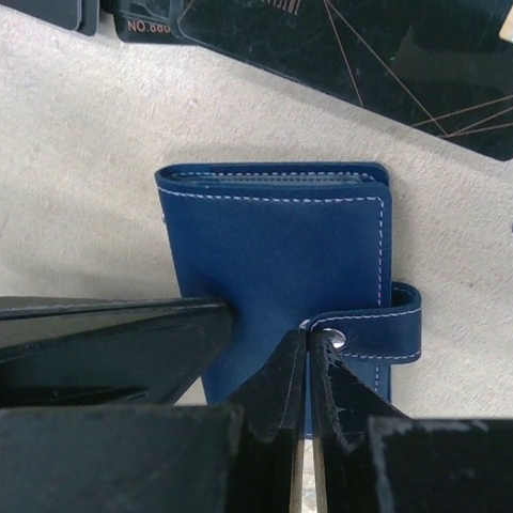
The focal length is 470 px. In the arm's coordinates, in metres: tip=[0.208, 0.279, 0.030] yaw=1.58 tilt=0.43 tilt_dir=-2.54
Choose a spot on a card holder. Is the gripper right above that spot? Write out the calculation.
Card holder: at (279, 227)
Where the gripper would land: (326, 306)
Offset right in the image: about -0.013 m
Offset up in the image: about 0.035 m
Image right, in the arm's axes = (cos(yaw), sin(yaw)) = (cos(1.58), sin(1.58)) = (-0.009, 1.000)
Image up, in the arm's axes = (-sin(yaw), cos(yaw)) = (-1.000, -0.009)
Move = offset right * image right + offset up * image up = -0.013 * (-0.009, 1.000) + 0.035 * (-1.000, -0.009) = (-0.035, -0.013) m
Goal = tip + move = (0.208, 0.279) + (-0.035, -0.013) = (0.173, 0.266) m
Distance to move = sqrt((-0.035)^2 + (-0.013)^2) = 0.037 m
Lined up (within 0.02 m)? 0.037 >= 0.02, so no
